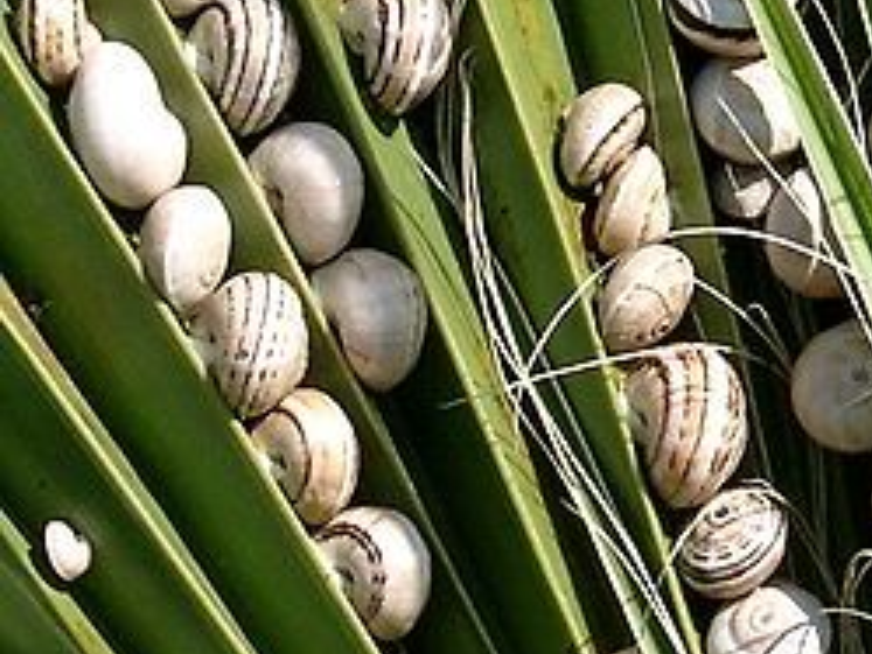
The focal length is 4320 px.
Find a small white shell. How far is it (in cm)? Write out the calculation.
Position in the image: (372, 313)
Endpoints: (351, 253), (397, 386)
Span in the image = √((397 - 351)² + (386 - 253)²) = 141 px
Real span ≈ 1.5 cm
Depth = focal length · real span / span in the image = 4320 · 1.5 / 141 = 46.0 cm
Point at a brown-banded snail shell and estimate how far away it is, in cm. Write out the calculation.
Position in the image: (688, 421)
Endpoints: (677, 347), (695, 505)
Span in the image = √((695 - 677)² + (505 - 347)²) = 159 px
Real span ≈ 1.6 cm
Depth = focal length · real span / span in the image = 4320 · 1.6 / 159 = 43.5 cm
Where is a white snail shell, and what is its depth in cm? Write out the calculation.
Position in the image: (124, 127)
Endpoints: (99, 43), (148, 204)
Span in the image = √((148 - 99)² + (204 - 43)²) = 168 px
Real span ≈ 1.8 cm
Depth = focal length · real span / span in the image = 4320 · 1.8 / 168 = 46.3 cm
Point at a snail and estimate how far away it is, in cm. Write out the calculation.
Position in the image: (253, 340)
Endpoints: (246, 274), (257, 417)
Span in the image = √((257 - 246)² + (417 - 274)²) = 143 px
Real span ≈ 1.5 cm
Depth = focal length · real span / span in the image = 4320 · 1.5 / 143 = 45.3 cm
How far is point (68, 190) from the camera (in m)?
0.439
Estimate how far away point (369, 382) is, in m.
0.446
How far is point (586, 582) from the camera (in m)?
0.445
